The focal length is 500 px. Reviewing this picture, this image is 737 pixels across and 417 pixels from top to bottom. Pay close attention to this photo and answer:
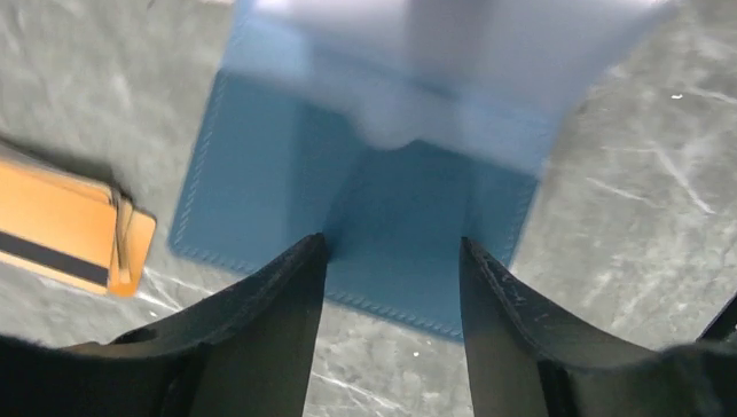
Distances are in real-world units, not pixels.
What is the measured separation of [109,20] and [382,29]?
3.46 inches

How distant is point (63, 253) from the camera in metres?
0.21

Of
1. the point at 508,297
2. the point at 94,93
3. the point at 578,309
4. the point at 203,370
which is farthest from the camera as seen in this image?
the point at 578,309

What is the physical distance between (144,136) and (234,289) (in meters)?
0.10

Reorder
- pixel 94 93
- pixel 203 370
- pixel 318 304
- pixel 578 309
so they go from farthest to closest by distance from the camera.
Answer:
pixel 578 309, pixel 94 93, pixel 318 304, pixel 203 370

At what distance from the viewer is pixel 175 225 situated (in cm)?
16.3

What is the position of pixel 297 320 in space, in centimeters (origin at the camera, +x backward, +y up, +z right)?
(-11.5, -2.5, -1.6)

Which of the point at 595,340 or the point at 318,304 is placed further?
the point at 318,304

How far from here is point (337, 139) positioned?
14.9cm

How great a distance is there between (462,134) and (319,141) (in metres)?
0.04

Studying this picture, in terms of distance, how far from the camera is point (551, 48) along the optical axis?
0.14 meters

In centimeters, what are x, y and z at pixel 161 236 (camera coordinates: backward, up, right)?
(-21.2, -1.1, -8.5)

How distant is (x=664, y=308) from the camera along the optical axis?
19.9 cm

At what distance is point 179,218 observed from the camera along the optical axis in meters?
0.16

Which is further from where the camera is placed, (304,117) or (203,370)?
(304,117)

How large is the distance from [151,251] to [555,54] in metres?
0.18

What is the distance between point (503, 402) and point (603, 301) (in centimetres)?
14.5

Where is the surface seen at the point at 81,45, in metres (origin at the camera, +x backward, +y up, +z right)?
(-0.164, 0.053, -0.092)

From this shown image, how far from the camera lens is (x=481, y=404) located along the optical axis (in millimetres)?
100

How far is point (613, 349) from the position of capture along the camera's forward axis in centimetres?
6.6

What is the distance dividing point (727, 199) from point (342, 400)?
0.676 feet

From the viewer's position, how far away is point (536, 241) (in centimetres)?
18.6

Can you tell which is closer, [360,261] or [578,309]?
[360,261]
